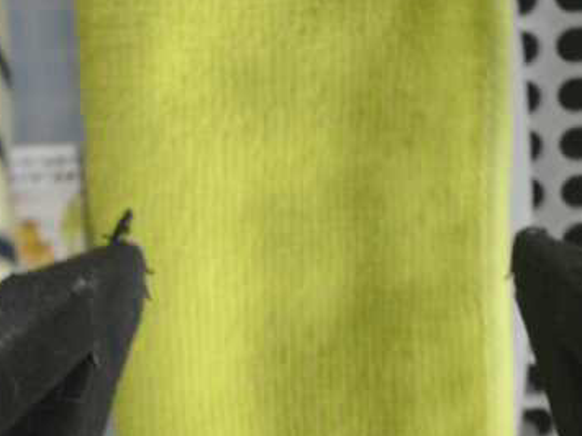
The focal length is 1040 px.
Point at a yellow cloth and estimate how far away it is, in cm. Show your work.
Location: (304, 205)
Edge pixels: (88, 220), (509, 213)
Apparent size = √((509 − 88)² + (220 − 213)²) = 421 px
True size ≈ 8.4 cm
Distance = focal length × true size ÷ apparent size = 1040 × 8.4 ÷ 421 = 20.8 cm
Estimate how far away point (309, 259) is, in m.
0.211
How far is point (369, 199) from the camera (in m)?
0.210
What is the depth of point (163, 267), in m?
0.207
